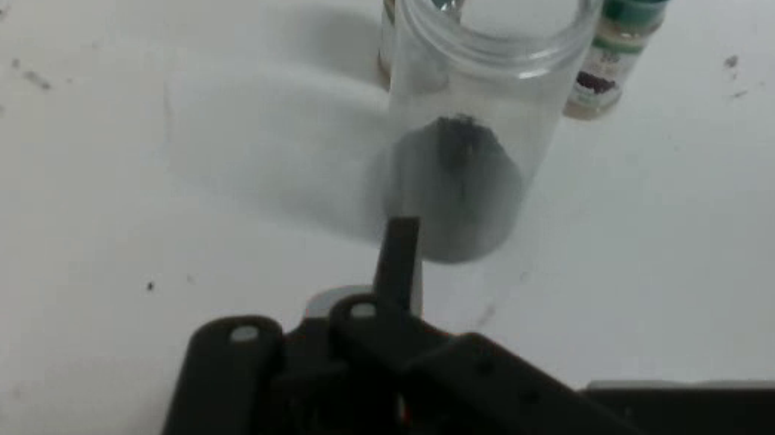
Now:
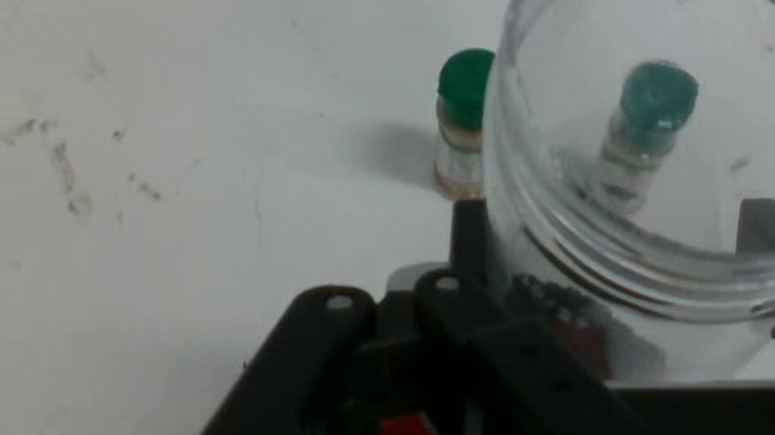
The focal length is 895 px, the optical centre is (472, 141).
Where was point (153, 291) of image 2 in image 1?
[40, 195]
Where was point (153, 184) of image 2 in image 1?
[41, 72]
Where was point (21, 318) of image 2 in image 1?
out of view
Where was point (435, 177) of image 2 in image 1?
[378, 67]
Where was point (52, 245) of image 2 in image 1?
out of view
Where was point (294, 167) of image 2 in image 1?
[212, 53]
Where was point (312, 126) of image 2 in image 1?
[233, 8]
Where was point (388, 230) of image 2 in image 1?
[323, 128]
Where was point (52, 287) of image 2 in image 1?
out of view
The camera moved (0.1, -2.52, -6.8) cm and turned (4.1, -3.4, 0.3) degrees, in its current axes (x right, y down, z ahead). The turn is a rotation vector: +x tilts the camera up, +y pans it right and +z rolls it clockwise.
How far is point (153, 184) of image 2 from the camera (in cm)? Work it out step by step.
Same point in image 1: (41, 72)
Lens distortion: small
With the camera's turn undone = (41, 72) rotated by (-4.1, 3.4, -0.3) degrees = (106, 139)
Disparity in x = 106 - 153 = -47 px
Pixels from centre = 106 - 472 = -366 px
Depth = (focal length * move right - pixels from centre * move ahead) / disparity = (895 * 0.1 - (-366) * (-6.8)) / (-47) = (89.5 - 2488.8) / (-47) = -2399.3 / (-47) = 51.0 cm
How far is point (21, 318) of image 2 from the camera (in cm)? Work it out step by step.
Same point in image 1: out of view, so can't triangulate
Estimated depth ≈ 46.8 cm
